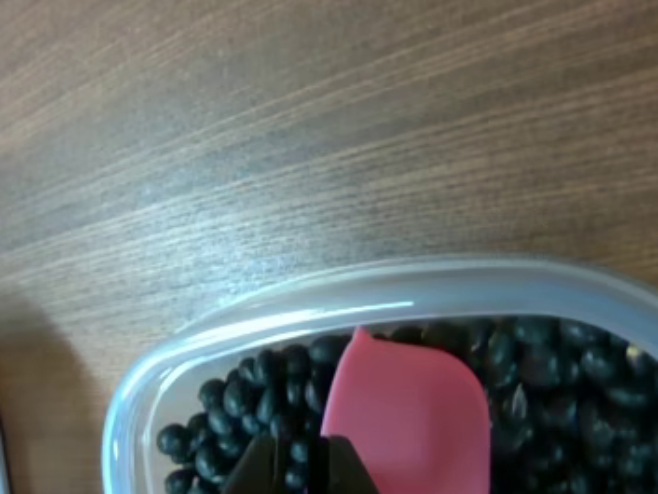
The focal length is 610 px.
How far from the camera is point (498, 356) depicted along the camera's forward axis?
0.494 feet

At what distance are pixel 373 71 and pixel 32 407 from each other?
9.63 inches

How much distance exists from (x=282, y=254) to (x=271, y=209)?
0.058 ft

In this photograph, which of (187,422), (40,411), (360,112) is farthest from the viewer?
(40,411)

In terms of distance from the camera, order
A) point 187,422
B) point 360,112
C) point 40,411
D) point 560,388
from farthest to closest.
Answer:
point 40,411 → point 360,112 → point 187,422 → point 560,388

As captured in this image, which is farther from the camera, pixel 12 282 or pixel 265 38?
pixel 12 282

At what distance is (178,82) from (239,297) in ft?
0.309

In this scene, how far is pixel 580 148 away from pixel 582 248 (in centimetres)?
2.8

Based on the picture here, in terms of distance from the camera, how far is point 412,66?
198 millimetres

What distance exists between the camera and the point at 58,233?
295mm

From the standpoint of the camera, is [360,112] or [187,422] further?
[360,112]

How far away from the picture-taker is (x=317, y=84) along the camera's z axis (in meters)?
0.217

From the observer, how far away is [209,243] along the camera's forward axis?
24.4 centimetres

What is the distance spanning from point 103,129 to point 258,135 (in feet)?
0.298

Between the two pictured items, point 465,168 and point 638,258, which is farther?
point 465,168

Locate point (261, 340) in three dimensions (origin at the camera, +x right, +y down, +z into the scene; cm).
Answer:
(-1.7, 2.4, 15.3)

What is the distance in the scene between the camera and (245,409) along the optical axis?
0.524ft

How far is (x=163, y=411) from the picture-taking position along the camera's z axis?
171 mm

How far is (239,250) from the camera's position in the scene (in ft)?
0.776

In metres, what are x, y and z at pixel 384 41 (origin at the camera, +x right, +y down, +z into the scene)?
(0.019, -0.069, 0.203)

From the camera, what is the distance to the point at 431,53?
19.5 centimetres

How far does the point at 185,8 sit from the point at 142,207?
87mm

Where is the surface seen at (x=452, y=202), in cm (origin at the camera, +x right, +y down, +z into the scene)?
(3.9, -1.4, 19.3)
